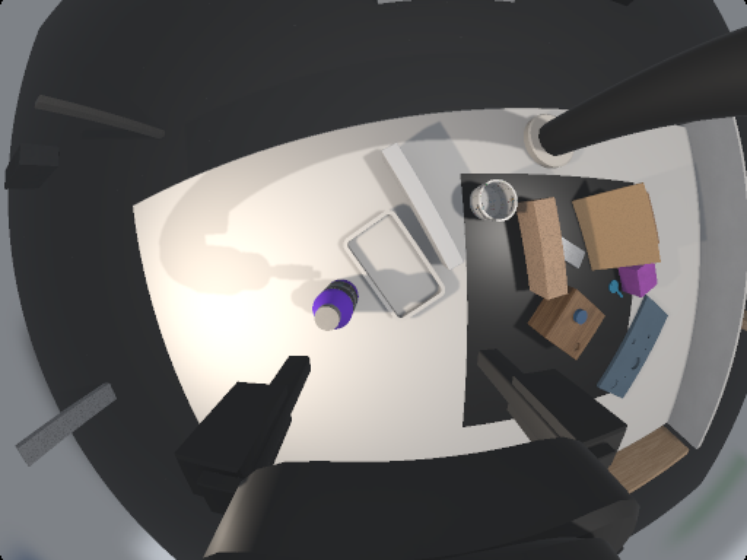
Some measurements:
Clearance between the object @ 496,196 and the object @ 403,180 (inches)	2.1 inches
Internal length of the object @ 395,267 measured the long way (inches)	5.3 inches
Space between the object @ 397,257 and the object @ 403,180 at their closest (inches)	0.6 inches
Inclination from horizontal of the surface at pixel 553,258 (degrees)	0 deg
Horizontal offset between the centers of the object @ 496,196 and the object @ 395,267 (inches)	6.6 inches
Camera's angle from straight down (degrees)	12 deg
